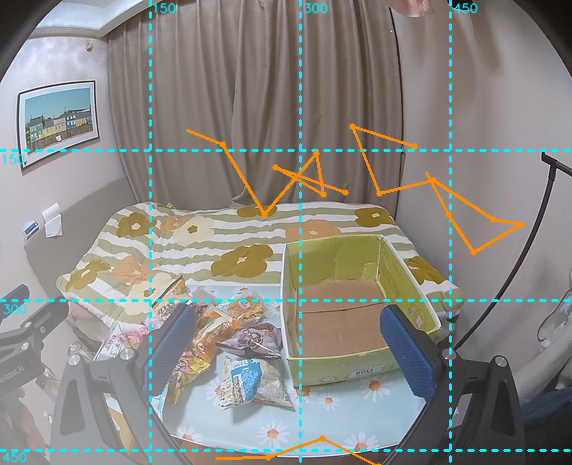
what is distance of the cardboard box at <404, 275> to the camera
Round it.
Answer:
38 centimeters
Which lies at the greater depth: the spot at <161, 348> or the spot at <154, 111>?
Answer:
the spot at <154, 111>
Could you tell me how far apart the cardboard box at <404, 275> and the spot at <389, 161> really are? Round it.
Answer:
121 centimeters
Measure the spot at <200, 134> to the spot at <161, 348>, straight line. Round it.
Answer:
155 centimeters
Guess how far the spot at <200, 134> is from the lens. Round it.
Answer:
130 centimeters
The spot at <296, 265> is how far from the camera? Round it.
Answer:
51 centimeters
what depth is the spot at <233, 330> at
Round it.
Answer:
40 centimeters
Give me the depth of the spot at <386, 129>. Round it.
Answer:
121 centimeters
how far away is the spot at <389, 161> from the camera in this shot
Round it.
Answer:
131 centimeters
